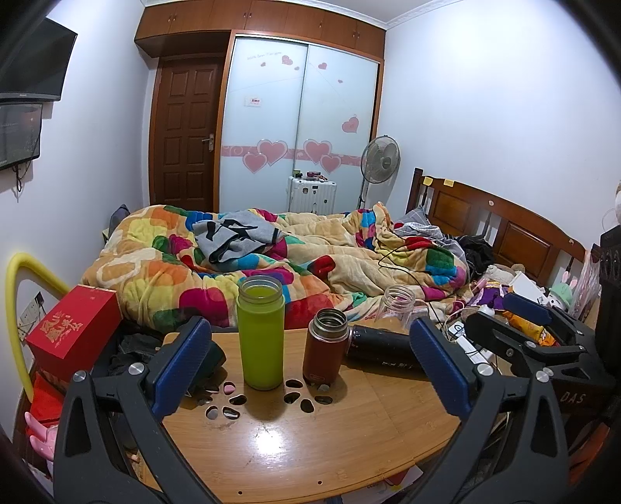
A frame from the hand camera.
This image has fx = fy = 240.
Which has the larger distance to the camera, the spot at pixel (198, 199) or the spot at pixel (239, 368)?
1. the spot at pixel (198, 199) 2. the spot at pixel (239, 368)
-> 1
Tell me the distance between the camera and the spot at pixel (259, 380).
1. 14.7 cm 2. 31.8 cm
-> 2
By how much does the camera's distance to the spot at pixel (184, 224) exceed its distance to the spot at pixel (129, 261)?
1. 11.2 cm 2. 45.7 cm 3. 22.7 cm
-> 2
